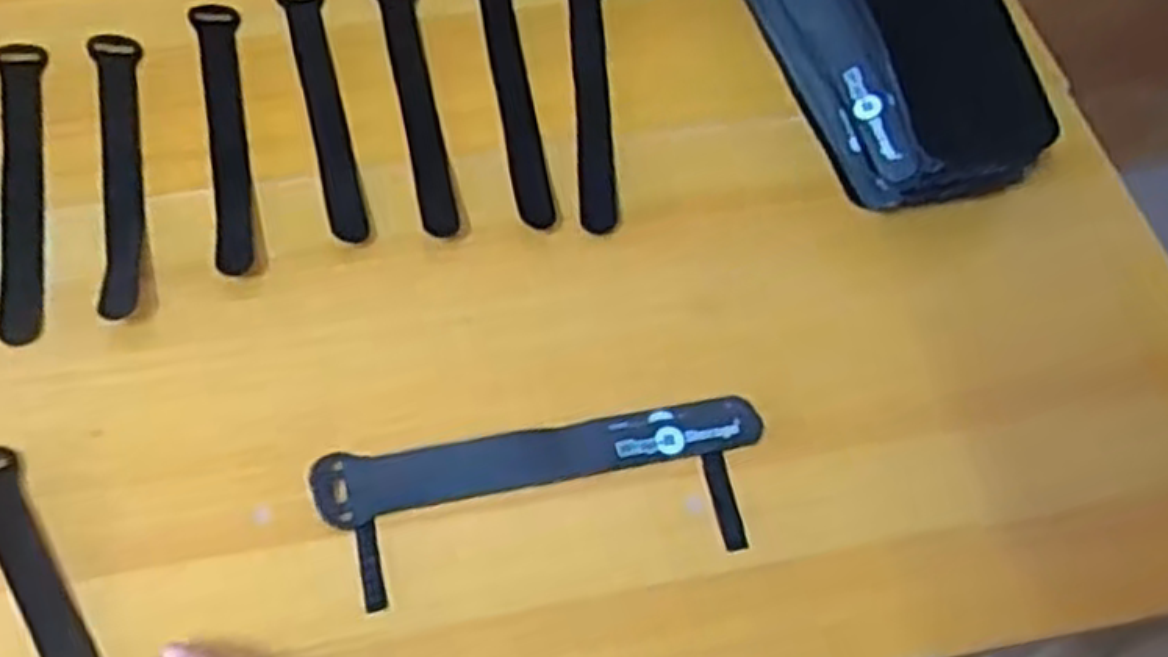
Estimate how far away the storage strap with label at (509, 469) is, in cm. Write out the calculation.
Edges: (312, 498), (765, 431)
Real size ≈ 19.9 cm
Apparent size = √((765 − 312)² + (498 − 431)²) = 458 px
Focal length ≈ 1070 px
Distance = focal length × real size ÷ apparent size = 1070 × 19.9 ÷ 458 = 46.5 cm
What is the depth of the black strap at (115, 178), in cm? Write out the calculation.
Edges: (115, 34), (126, 319)
Real size ≈ 14.6 cm
Apparent size = √((126 − 115)² + (319 − 34)²) = 285 px
Distance = focal length × real size ÷ apparent size = 1070 × 14.6 ÷ 285 = 54.8 cm
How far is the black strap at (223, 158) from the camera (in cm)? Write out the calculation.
Edges: (213, 5), (235, 277)
Real size ≈ 14.3 cm
Apparent size = √((235 − 213)² + (277 − 5)²) = 273 px
Distance = focal length × real size ÷ apparent size = 1070 × 14.3 ÷ 273 = 56.0 cm
